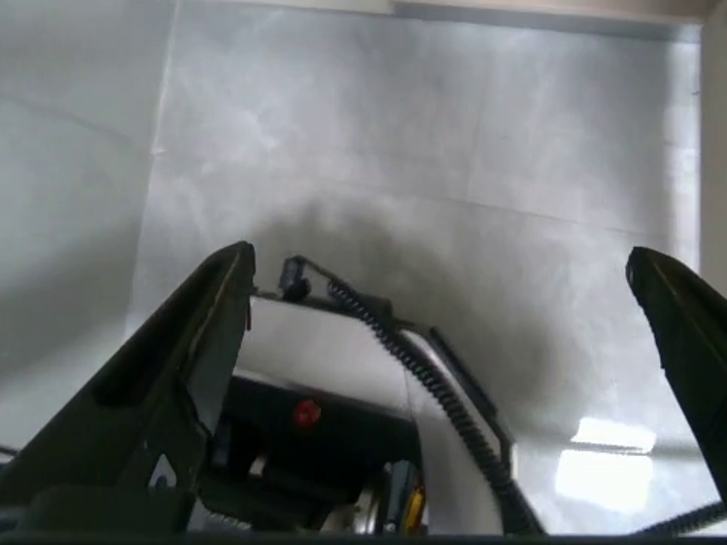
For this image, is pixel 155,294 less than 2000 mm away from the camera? Yes
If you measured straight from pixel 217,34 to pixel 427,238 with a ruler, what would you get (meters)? About 0.520 m
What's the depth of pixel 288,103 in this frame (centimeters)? About 84.6 cm
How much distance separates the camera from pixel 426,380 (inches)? About 20.3 in
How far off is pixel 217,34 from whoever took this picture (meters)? About 0.885 m
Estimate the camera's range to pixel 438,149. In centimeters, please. About 76.4 cm
